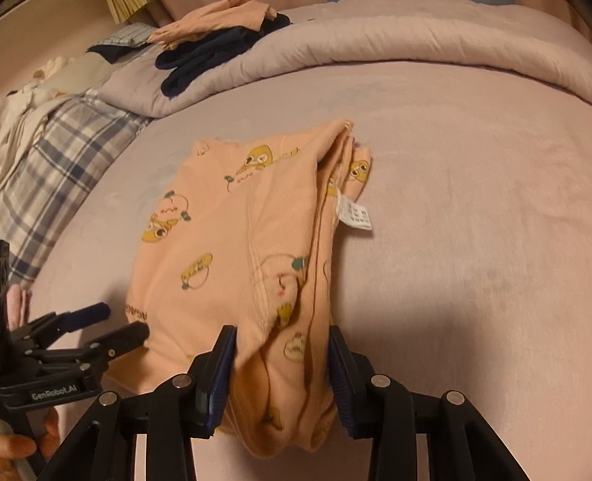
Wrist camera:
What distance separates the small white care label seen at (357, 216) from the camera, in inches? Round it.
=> Maybe 6 inches.
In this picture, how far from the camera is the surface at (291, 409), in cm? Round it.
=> About 8 centimeters.
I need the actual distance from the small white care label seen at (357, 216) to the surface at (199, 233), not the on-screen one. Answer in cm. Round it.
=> Approximately 10 centimeters.
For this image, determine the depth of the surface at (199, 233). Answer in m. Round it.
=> 0.16 meters or so.
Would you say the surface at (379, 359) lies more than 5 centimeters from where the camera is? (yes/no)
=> yes
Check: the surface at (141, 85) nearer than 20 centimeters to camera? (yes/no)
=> no
